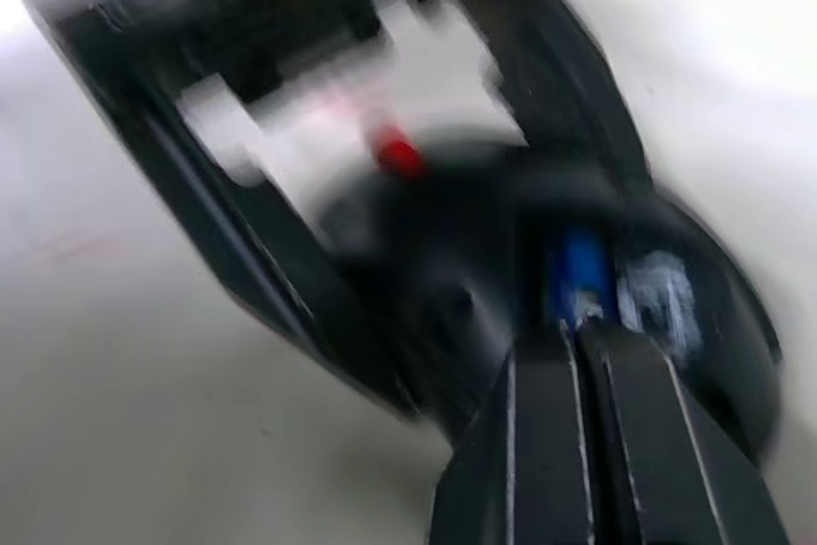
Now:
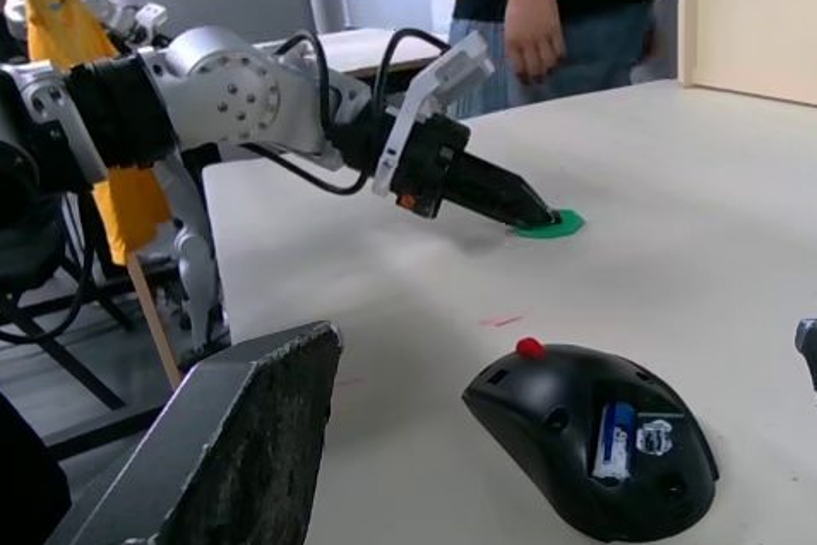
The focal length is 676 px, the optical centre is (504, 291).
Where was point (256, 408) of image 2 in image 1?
on the gripper
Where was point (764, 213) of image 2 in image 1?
out of view
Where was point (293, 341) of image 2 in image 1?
on the gripper
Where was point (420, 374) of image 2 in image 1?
hidden
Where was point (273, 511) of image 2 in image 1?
on the gripper
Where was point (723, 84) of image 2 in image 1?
out of view
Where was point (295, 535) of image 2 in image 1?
on the gripper
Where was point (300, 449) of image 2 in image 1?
on the gripper
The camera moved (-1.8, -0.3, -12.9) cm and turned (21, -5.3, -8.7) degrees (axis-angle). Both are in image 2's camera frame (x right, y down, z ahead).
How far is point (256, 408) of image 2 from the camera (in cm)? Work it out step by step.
Match in image 1: it moves with the camera, so can't triangulate
Depth ≈ 7.1 cm
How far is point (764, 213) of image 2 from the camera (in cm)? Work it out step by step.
Match in image 1: out of view, so can't triangulate
Depth ≈ 44.6 cm
